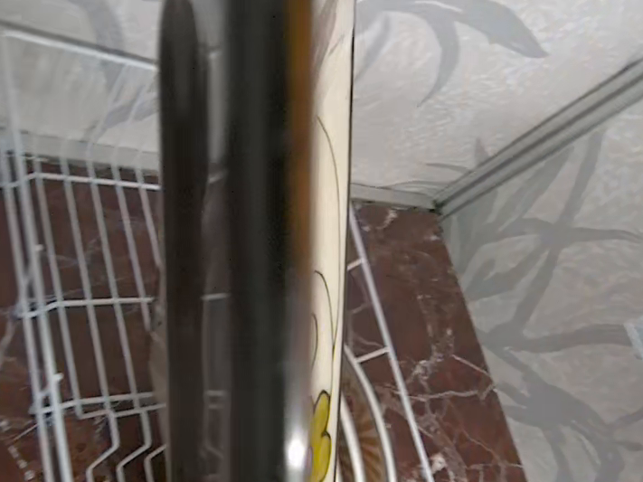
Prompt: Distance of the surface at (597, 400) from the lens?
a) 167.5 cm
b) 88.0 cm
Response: b) 88.0 cm

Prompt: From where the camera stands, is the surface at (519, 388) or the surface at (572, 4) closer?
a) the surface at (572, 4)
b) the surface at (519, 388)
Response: a) the surface at (572, 4)

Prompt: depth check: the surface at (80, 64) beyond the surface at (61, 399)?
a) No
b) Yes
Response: b) Yes

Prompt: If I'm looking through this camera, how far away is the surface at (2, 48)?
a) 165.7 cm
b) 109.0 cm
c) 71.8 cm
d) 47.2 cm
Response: d) 47.2 cm

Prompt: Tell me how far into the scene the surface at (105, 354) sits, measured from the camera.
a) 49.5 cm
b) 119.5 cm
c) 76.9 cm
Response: a) 49.5 cm

